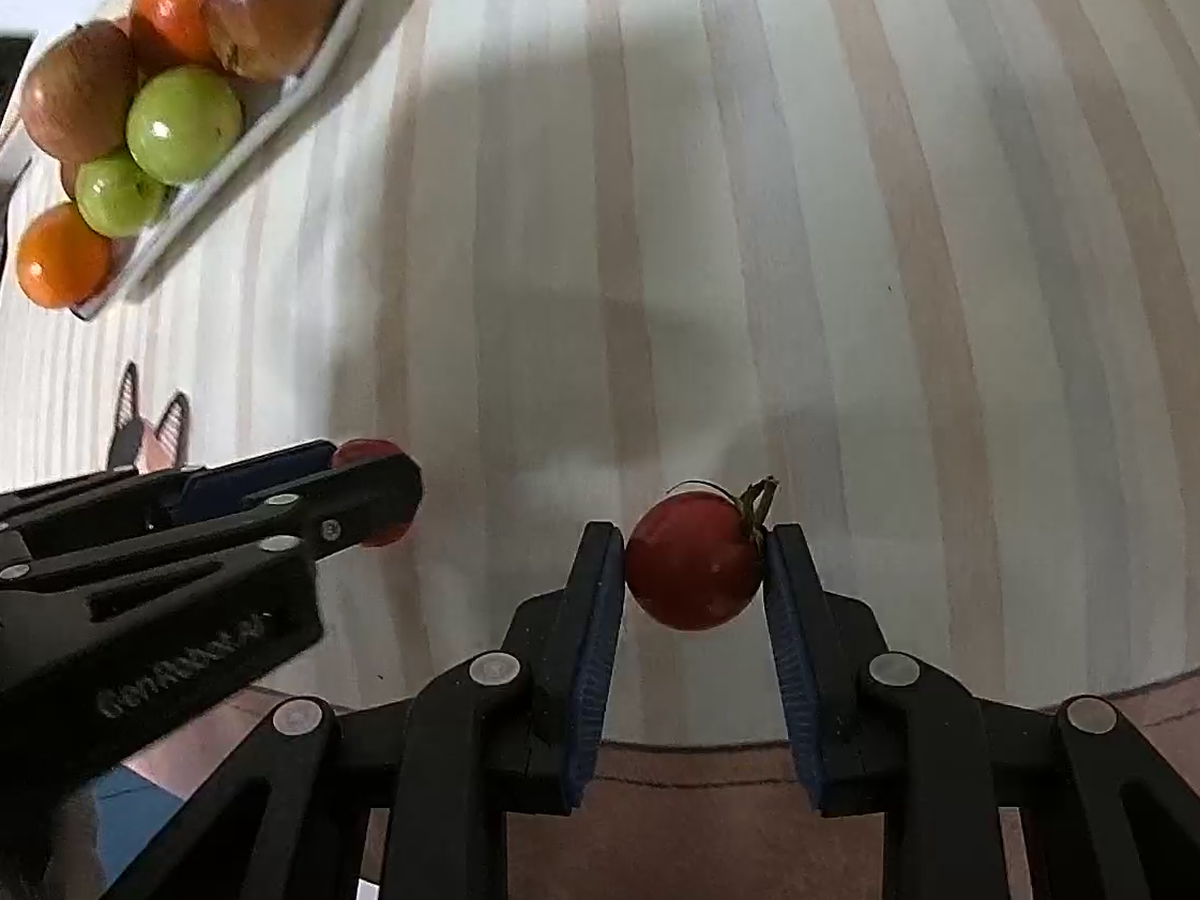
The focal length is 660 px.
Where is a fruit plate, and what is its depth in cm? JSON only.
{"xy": [344, 2], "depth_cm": 20.4}
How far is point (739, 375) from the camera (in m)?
0.168
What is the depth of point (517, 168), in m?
0.198
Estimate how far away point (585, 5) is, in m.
0.203
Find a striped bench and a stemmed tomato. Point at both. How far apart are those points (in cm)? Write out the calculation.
Striped bench: pixel (911, 248), depth ≈ 16.1 cm
Stemmed tomato: pixel (694, 575), depth ≈ 11.1 cm
Gap in the image plane ≈ 8.7 cm
Depth gap = 16.1 - 11.1 = 5.0 cm
Distance = √(gap in the image plane² + depth gap²) = √(8.7² + 5.0²) = 10.0 cm
